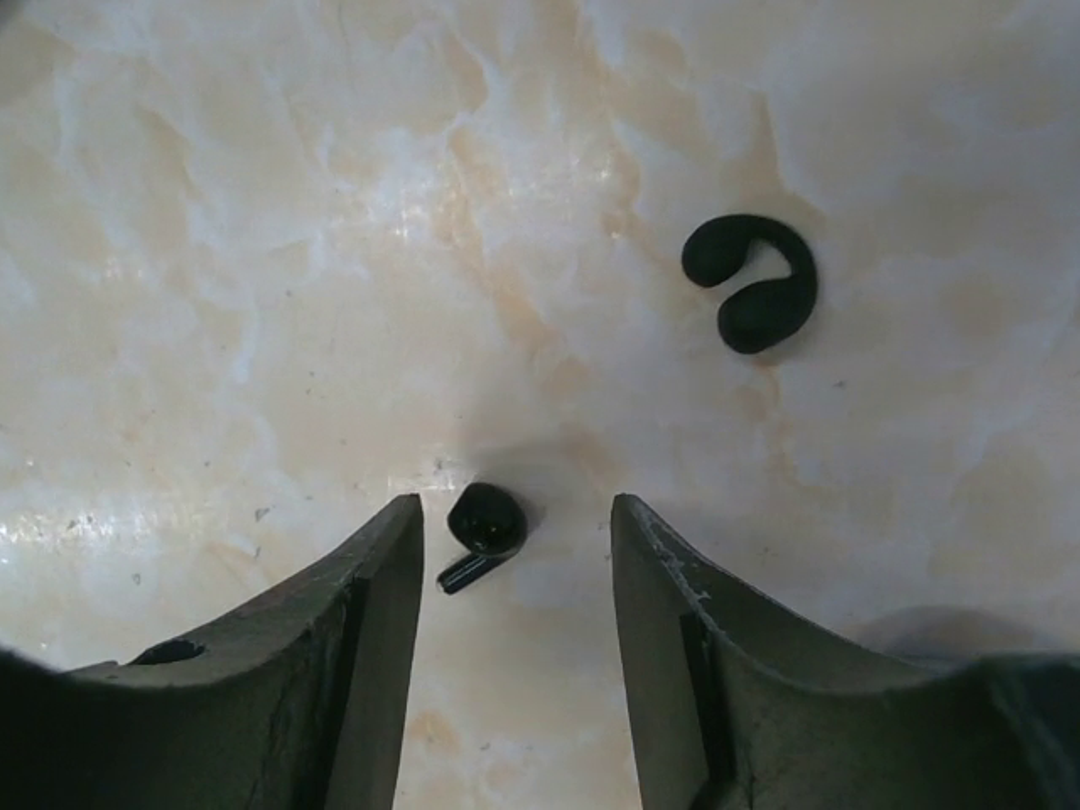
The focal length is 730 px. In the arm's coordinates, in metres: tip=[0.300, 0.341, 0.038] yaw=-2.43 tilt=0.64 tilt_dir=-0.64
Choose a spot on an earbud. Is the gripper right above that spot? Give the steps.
Earbud: pixel (766, 311)
Going straight down, the gripper lands at: (531, 480)
Offset right in the picture ≈ 0.046 m
Offset up in the picture ≈ 0.041 m
Picture right, in the arm's axes = (cos(yaw), sin(yaw)) = (cos(-2.43), sin(-2.43)) = (-0.757, -0.653)
Picture up, in the arm's axes = (-sin(yaw), cos(yaw)) = (0.653, -0.757)
Move = offset right * picture right + offset up * picture up = 0.046 * (-0.757, -0.653) + 0.041 * (0.653, -0.757) = (-0.008, -0.061) m
New position = tip + move = (0.300, 0.341) + (-0.008, -0.061) = (0.292, 0.280) m
Distance to move = sqrt((-0.008)^2 + (-0.061)^2) = 0.062 m
Lined up (within 0.02 m)? 0.062 >= 0.02, so no
